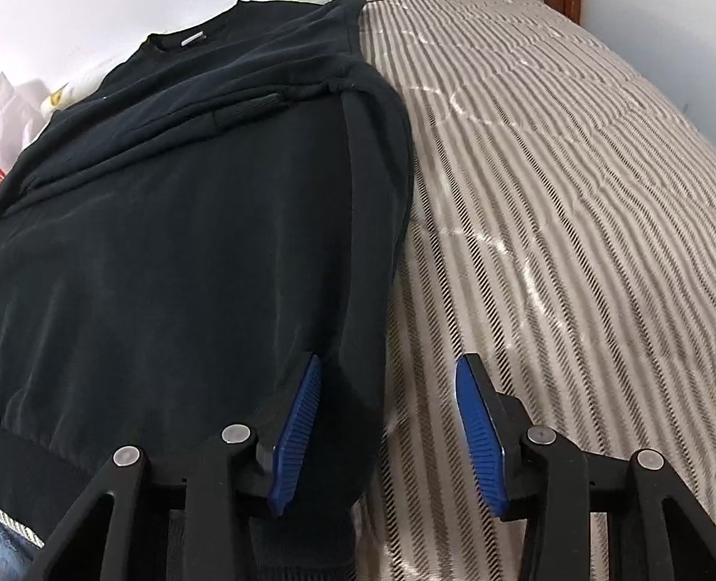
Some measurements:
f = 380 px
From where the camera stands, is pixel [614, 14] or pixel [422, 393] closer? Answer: Pixel [422, 393]
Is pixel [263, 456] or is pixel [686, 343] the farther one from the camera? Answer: Pixel [686, 343]
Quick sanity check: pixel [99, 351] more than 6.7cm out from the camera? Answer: Yep
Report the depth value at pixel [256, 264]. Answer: About 16.5cm
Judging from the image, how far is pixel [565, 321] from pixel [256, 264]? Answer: About 12.8cm
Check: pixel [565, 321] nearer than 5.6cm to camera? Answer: Nope
